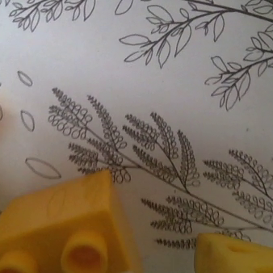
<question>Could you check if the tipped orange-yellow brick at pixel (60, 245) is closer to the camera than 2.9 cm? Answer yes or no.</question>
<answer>No.</answer>
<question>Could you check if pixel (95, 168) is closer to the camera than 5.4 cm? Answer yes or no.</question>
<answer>No.</answer>
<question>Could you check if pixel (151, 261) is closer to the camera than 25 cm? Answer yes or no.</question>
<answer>Yes.</answer>
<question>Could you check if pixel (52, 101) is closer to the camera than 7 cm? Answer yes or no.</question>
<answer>No.</answer>
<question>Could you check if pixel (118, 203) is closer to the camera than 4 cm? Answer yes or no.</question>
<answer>No.</answer>
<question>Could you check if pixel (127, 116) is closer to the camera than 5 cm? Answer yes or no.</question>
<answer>No.</answer>
